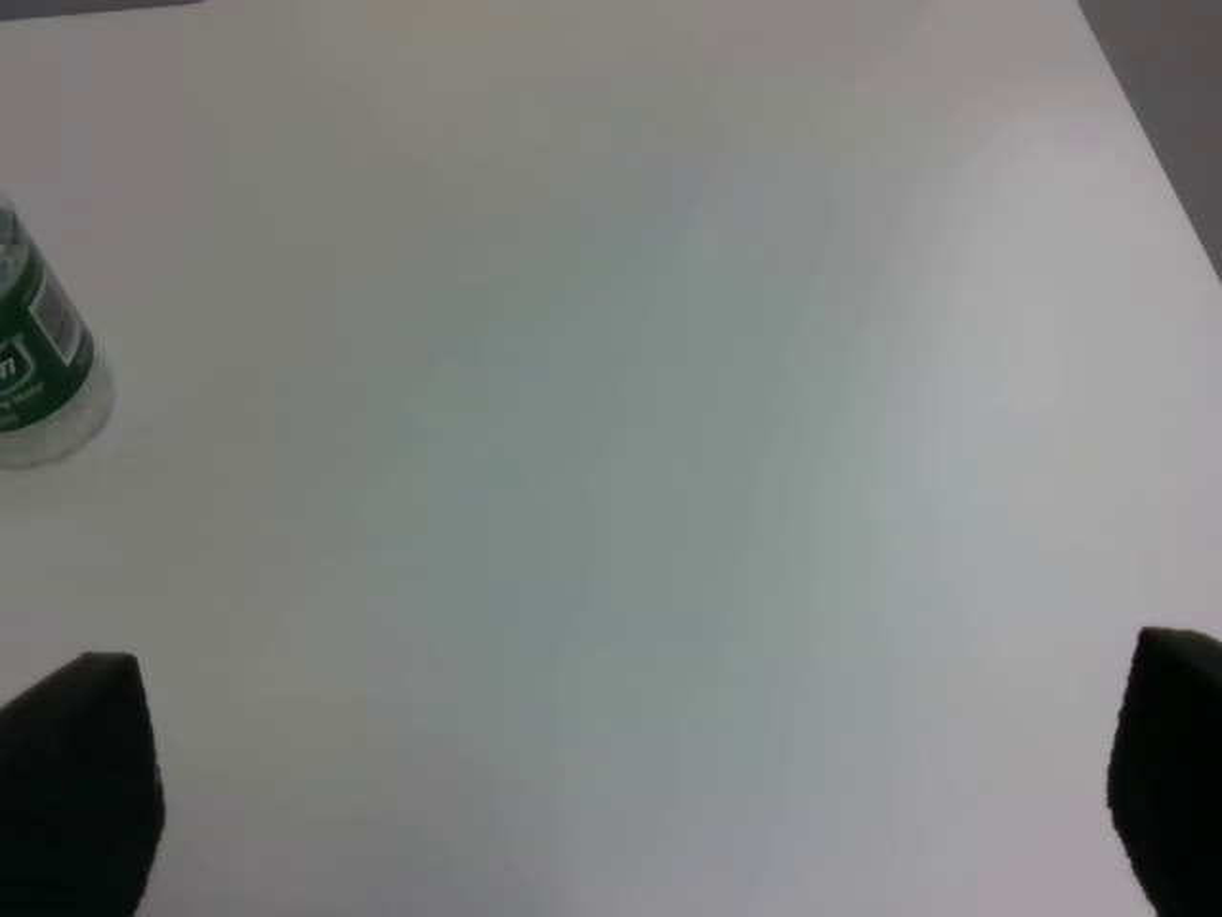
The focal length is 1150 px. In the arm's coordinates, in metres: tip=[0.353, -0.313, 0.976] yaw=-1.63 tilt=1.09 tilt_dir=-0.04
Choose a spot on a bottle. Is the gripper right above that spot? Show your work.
Bottle: pixel (58, 383)
Where the gripper would land: below the image
Error right in the image ≈ -0.201 m
Error up in the image ≈ 0.228 m
Image right, in the arm's axes = (cos(yaw), sin(yaw)) = (cos(-1.63), sin(-1.63)) = (-0.059, -0.998)
Image up, in the arm's axes = (-sin(yaw), cos(yaw)) = (0.998, -0.059)
Move = error right × image right + error up × image up = -0.201 × (-0.059, -0.998) + 0.228 × (0.998, -0.059) = (0.239, 0.187) m
Goal = tip + move = (0.353, -0.313) + (0.239, 0.187) = (0.592, -0.126) m
Length of the move = √(0.239² + 0.187²) = 0.303 m
Lined up (within 0.02 m)? 0.303 ≥ 0.02, so no
